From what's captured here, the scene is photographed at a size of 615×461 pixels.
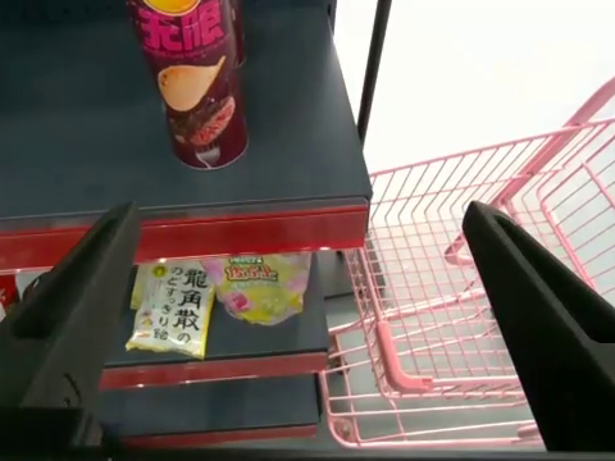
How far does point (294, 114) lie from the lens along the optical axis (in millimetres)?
385

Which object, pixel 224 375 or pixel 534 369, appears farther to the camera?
pixel 224 375

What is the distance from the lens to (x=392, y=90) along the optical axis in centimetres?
197.1

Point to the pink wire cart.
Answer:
[568, 236]

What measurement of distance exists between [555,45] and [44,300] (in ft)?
8.517

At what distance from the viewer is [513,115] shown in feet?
6.283

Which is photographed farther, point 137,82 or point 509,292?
point 137,82

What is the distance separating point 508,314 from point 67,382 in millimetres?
98

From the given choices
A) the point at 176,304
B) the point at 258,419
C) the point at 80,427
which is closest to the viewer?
the point at 80,427

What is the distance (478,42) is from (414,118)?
642 mm

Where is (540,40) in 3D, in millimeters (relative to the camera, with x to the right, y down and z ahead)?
(1137, -939, 2181)

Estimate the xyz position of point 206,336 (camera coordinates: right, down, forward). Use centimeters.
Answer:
(-17.0, 17.9, 69.3)

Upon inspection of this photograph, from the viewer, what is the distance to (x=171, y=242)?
32.7 centimetres

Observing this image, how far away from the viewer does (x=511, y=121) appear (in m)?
1.901

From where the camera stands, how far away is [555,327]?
0.087 m

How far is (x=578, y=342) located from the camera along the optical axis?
8.1cm

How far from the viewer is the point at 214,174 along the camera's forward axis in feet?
1.124

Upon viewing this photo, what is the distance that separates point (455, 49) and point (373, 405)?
180.1cm
